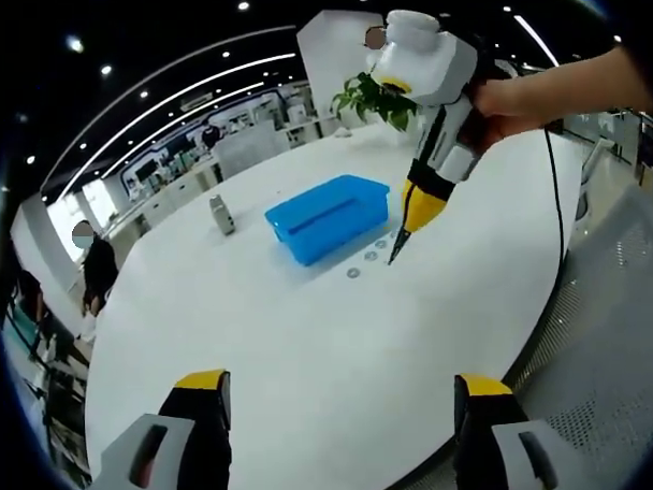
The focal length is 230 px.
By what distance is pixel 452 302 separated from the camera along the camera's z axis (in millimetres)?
202

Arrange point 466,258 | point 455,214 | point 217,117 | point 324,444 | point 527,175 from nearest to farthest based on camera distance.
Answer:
point 324,444
point 466,258
point 455,214
point 527,175
point 217,117

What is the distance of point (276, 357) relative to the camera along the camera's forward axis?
0.685ft

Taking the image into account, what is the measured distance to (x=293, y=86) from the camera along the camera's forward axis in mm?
4440

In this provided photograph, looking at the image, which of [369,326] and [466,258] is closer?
[369,326]

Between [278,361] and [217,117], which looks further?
[217,117]

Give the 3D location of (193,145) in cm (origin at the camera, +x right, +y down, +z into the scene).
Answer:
(-300.4, -228.0, 412.9)

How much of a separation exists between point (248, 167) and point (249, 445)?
5.540 ft

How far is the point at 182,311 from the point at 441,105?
43.5cm

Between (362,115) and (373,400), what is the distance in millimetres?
803

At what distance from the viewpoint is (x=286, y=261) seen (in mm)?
333

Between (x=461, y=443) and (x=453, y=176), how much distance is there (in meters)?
0.171

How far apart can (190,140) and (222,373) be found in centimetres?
556.4

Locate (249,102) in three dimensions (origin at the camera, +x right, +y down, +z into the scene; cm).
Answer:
(-181.6, -330.0, 427.9)

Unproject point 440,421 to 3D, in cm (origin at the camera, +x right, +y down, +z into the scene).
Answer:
(8.5, 13.4, 11.7)

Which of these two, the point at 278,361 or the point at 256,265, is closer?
the point at 278,361

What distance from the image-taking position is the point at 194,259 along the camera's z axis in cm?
43.6

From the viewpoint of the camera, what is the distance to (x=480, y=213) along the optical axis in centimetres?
30.3

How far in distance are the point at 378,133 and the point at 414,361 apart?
98.4 centimetres

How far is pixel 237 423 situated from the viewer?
0.155m

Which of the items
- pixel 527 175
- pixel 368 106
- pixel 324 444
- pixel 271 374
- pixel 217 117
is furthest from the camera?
pixel 217 117

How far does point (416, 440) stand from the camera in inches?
4.44

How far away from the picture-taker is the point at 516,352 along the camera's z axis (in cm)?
13.3
